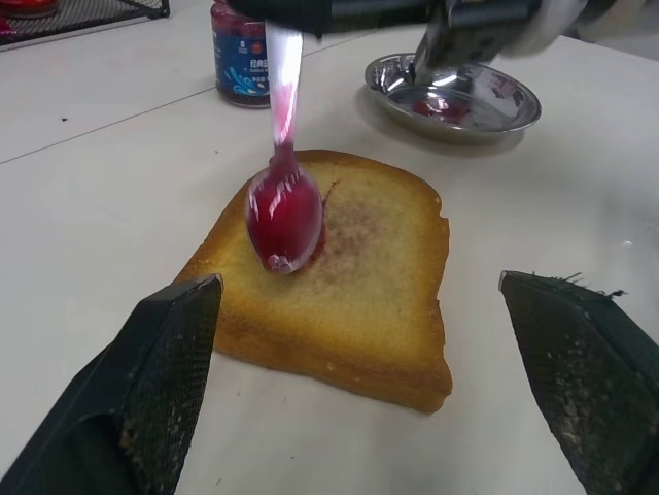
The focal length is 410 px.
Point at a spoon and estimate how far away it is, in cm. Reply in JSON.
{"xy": [282, 205], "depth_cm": 13.9}
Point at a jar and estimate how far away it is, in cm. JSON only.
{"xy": [239, 36], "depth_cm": 27.5}
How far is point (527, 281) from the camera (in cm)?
9.2
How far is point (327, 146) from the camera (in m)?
0.287
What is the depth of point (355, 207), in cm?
20.7
